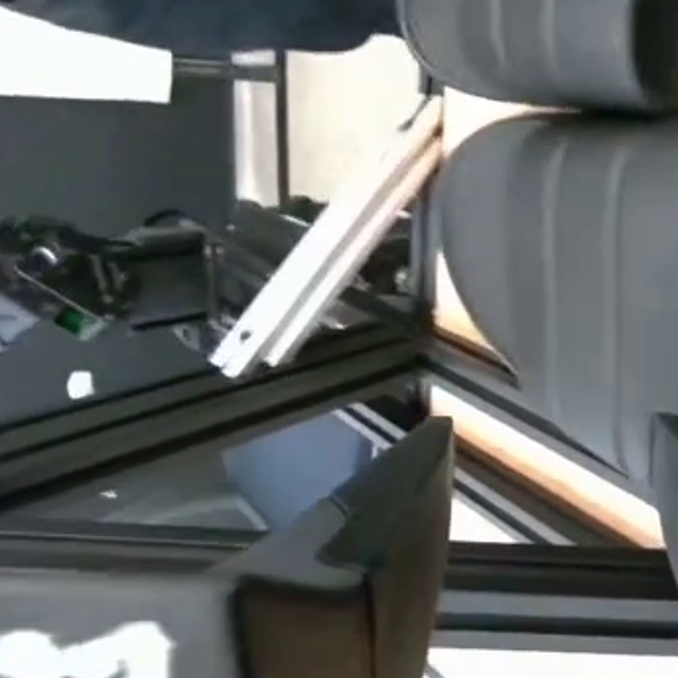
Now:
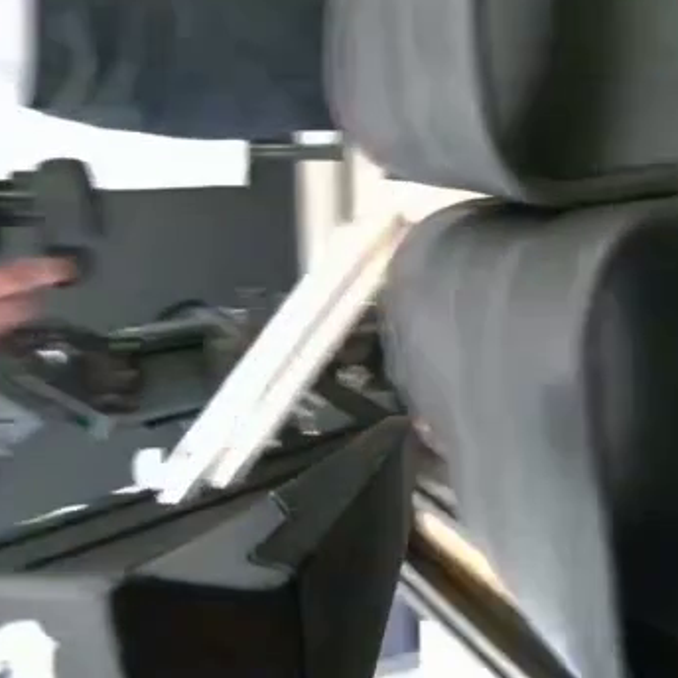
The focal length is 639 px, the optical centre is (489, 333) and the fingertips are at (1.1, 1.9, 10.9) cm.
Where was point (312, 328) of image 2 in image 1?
[356, 227]
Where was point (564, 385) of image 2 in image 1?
out of view
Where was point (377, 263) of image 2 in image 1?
[414, 172]
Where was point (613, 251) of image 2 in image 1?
out of view
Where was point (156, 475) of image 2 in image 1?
[217, 355]
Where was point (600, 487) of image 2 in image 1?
out of view
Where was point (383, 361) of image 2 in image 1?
[401, 268]
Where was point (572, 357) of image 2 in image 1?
out of view
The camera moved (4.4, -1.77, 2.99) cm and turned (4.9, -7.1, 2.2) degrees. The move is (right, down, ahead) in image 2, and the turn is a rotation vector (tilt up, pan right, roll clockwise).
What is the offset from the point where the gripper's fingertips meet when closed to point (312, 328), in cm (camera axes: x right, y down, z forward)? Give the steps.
Same point in image 1: (356, 227)
Lens distortion: small
Corrected for the turn = (356, 227) rotated by (-4.9, 7.1, -2.2) degrees = (435, 287)
Parallax in x = 435 - 312 = 123 px
Pixels from centre = 435 - 489 = -54 px
Depth = (focal length * move right - pixels from centre * move ahead) / parallax = (639 * 4.4 - (-54) * 2.99) / 123 = (2811.6 - (-161.46)) / 123 = 2973.06 / 123 = 24.2 cm
Right of the camera = (x - centre x) * depth / focal length = (312 - 489) * 24.2 / 639 = -6.7 cm
Down from the camera = (y - centre y) * depth / focal length = (328 - 333) * 24.2 / 639 = -0.2 cm
Offset = (right, down, depth) - fingertips = (-6.7, -0.2, 24.2) - (1.1, 1.9, 10.9) = (-7.8, -2.1, 13.3) cm
Would the fingertips close on that exact spot? no
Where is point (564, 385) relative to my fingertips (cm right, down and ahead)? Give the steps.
Same point in image 1: out of view, so can't triangulate
Depth by eye: about 11.1 cm
Right of the camera = (x - centre x) * depth / focal length = (564 - 489) * 11.1 / 639 = 1.3 cm
Down from the camera = (y - centre y) * depth / focal length = (385 - 333) * 11.1 / 639 = 0.9 cm
Offset = (right, down, depth) - fingertips = (1.3, 0.9, 11.1) - (1.1, 1.9, 10.9) = (0.2, -1.0, 0.2) cm
Would the fingertips close on that exact spot? maybe
